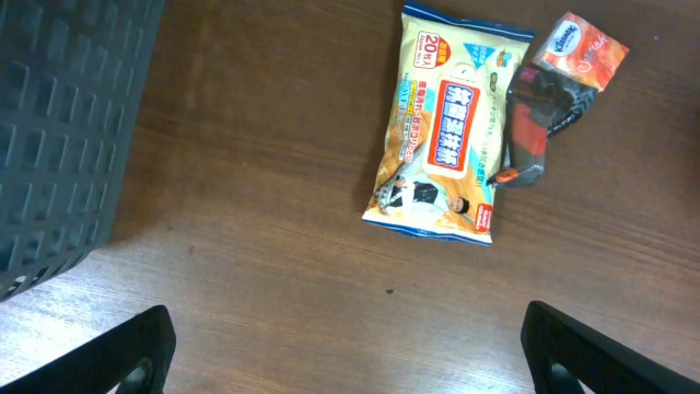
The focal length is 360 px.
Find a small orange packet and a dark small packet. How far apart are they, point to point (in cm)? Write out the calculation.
Small orange packet: at (580, 54), depth ≈ 35.7 cm
Dark small packet: at (550, 100), depth ≈ 36.1 cm
Difference across the image ≈ 5.4 cm
Depth difference = 36.1 - 35.7 = 0.4 cm
Distance = sqrt(difference across the image^2 + depth difference^2) = sqrt(5.4^2 + 0.4^2) = 5.4 cm
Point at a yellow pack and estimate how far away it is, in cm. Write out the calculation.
Position in the image: (431, 203)
Edge pixels: (424, 237), (469, 20)
Apparent size = sqrt((469 - 424)^2 + (237 - 20)^2) = 222 px
Physical size ≈ 22.5 cm
Distance from the camera = focal length * physical size / apparent size = 360 * 22.5 / 222 = 36.5 cm
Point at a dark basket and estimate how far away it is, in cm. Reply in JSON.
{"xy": [77, 43], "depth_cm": 24.5}
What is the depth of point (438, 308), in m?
0.385
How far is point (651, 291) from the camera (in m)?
0.393
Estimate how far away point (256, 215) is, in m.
0.378
